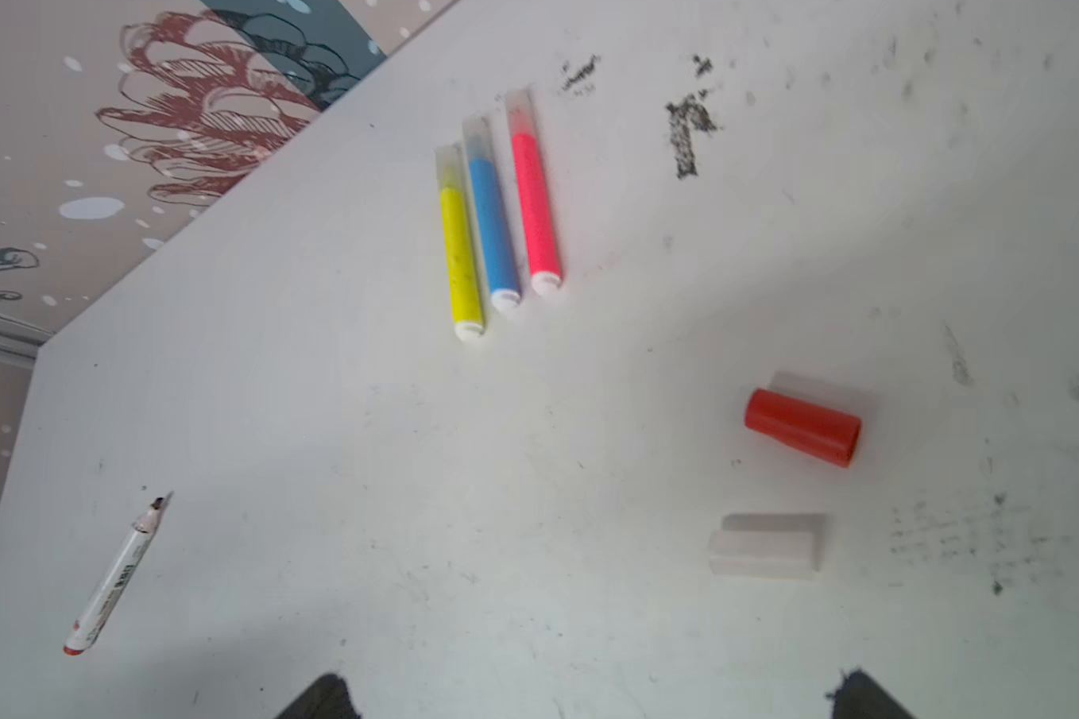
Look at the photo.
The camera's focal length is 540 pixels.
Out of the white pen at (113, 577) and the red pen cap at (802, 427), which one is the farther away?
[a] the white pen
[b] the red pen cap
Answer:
[a] the white pen
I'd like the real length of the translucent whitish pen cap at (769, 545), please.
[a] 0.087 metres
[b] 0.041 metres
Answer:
[b] 0.041 metres
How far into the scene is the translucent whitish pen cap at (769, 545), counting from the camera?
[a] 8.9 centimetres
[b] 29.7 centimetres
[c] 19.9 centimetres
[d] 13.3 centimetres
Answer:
[c] 19.9 centimetres
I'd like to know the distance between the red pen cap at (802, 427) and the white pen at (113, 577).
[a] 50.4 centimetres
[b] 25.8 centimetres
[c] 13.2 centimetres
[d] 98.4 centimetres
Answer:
[a] 50.4 centimetres
